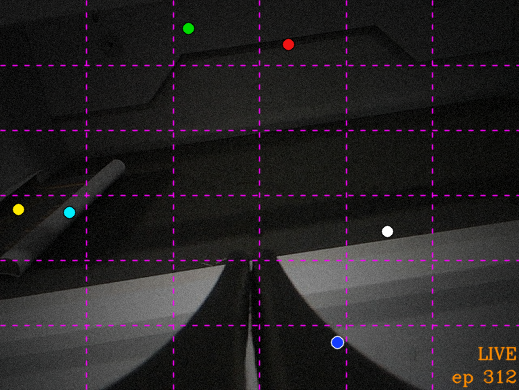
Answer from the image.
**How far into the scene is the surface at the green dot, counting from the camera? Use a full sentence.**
Measured from the camera, the surface at the green dot is 990 millimetres away.

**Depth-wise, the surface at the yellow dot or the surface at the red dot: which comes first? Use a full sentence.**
Comparing how far the surface at the yellow dot and the surface at the red dot are from the camera, the nearer is the surface at the yellow dot.

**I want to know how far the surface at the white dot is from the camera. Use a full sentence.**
The surface at the white dot sits 486 millimetres from the camera.

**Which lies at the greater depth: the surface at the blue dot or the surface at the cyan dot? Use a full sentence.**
Of the surface at the blue dot and the surface at the cyan dot, the one farther from the camera is the surface at the cyan dot.

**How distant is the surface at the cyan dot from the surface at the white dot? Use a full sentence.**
The Euclidean distance from the surface at the white dot to the surface at the cyan dot measures 469 millimetres.

